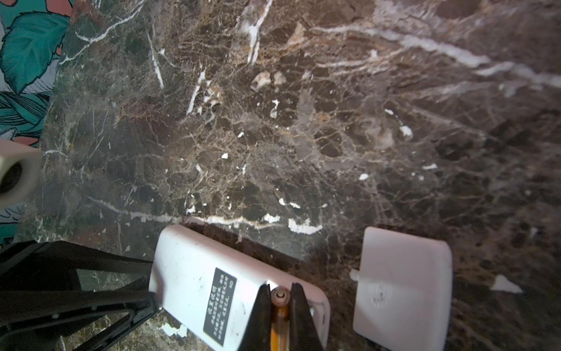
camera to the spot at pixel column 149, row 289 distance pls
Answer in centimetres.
Roughly 15.0 cm.
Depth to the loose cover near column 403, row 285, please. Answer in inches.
Roughly 3.5 in.
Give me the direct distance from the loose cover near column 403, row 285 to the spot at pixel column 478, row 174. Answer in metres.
Just about 0.056 m.
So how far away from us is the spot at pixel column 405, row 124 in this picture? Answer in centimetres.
9.9 cm from the camera.
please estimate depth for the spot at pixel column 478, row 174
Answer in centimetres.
8.5 cm, roughly.
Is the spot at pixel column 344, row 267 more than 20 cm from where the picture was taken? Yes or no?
No
